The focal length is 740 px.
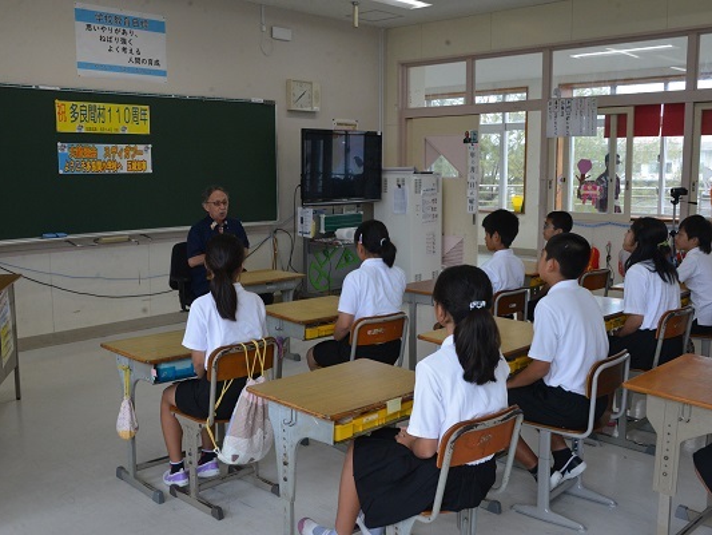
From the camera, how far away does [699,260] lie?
14.3 ft

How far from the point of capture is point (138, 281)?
21.3 ft

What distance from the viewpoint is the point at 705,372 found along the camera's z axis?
2.70 m

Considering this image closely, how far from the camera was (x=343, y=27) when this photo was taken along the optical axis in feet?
26.7

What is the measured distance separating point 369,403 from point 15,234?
4182 mm

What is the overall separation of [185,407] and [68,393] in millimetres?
2003

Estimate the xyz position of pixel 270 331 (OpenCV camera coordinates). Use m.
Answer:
(-0.45, 0.34, 3.93)

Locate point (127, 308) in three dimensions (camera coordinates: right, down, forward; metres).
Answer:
(-2.00, 0.36, 6.48)

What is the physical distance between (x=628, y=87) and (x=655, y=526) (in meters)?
5.00

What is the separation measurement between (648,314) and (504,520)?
1.36 meters

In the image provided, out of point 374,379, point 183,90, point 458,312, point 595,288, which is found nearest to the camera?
point 458,312

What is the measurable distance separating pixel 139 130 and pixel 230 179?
3.44 ft

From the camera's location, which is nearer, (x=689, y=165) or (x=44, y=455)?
(x=44, y=455)

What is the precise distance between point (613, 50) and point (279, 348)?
5140mm

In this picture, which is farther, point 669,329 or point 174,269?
point 174,269

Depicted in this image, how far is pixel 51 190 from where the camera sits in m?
5.73

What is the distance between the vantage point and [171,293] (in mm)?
6779

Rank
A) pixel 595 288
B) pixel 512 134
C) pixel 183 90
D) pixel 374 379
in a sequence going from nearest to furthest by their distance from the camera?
1. pixel 374 379
2. pixel 595 288
3. pixel 183 90
4. pixel 512 134

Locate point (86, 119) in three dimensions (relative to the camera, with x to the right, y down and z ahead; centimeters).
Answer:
(-215, -117, 589)

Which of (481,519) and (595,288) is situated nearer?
(481,519)

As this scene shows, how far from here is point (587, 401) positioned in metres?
2.92

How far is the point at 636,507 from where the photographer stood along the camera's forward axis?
10.4 feet

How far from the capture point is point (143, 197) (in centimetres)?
633
